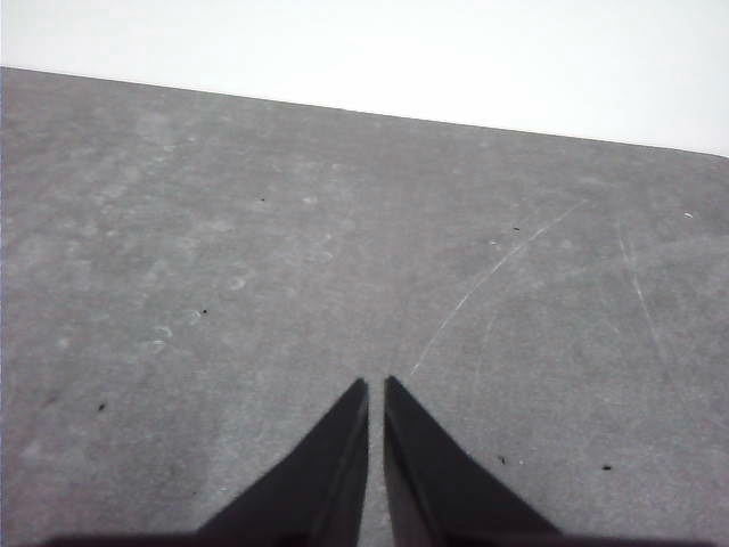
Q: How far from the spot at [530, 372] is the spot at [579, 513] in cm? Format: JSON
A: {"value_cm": 8.8}
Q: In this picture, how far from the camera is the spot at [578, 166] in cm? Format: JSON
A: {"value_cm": 61.6}
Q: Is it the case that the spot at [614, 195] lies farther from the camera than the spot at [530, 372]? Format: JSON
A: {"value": true}
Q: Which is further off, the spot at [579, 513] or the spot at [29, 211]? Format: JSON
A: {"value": "spot at [29, 211]"}
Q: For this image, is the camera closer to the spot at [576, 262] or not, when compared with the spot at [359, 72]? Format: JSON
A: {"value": true}
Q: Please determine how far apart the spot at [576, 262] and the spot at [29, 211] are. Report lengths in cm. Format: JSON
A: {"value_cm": 42.8}
